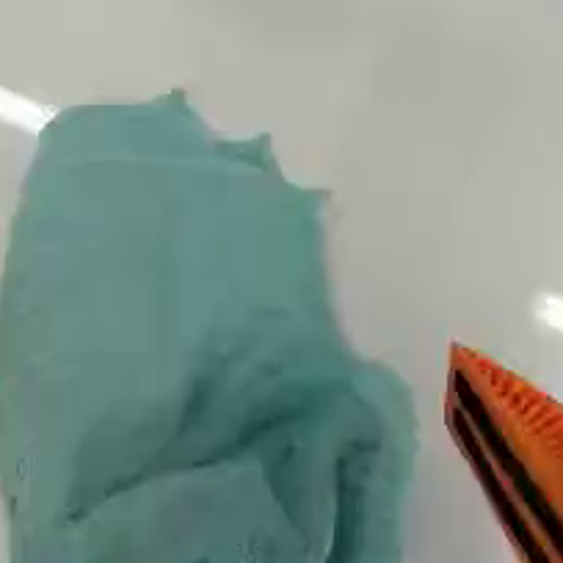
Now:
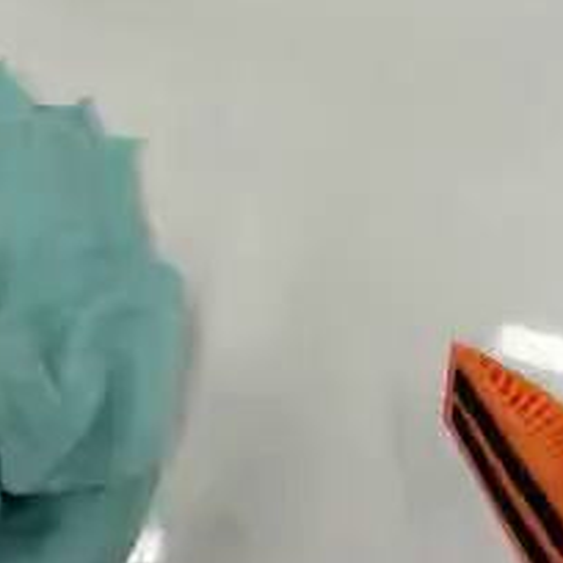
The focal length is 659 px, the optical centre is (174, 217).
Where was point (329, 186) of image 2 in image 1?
[536, 266]
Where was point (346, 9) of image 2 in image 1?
[559, 48]
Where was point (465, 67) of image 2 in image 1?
out of view
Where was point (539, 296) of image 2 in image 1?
out of view
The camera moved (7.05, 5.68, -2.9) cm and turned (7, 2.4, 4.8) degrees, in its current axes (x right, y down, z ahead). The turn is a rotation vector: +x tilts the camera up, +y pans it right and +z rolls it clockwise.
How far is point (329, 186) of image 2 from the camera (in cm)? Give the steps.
Match in image 1: (536, 266)
Lens distortion: small
Corrected for the turn = (536, 266) rotated by (-7, -2.4, -4.8) degrees = (512, 317)
Shift in x = 512 - 329 = 183 px
Pixels from centre = 512 - 174 = 338 px
Depth = (focal length * move right - pixels from centre * move ahead) / shift = (659 * 7.05 - 338 * (-2.9)) / 183 = (4645.95 - (-980.2)) / 183 = 5626.15 / 183 = 30.7 cm
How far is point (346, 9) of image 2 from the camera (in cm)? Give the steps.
Match in image 1: (559, 48)
Lens distortion: small
Corrected for the turn = (559, 48) rotated by (-7, -2.4, -4.8) degrees = (502, 106)
Shift in x = 502 - 346 = 156 px
Pixels from centre = 502 - 174 = 328 px
Depth = (focal length * move right - pixels from centre * move ahead) / shift = (659 * 7.05 - 328 * (-2.9)) / 156 = (4645.95 - (-951.2)) / 156 = 5597.15 / 156 = 35.9 cm
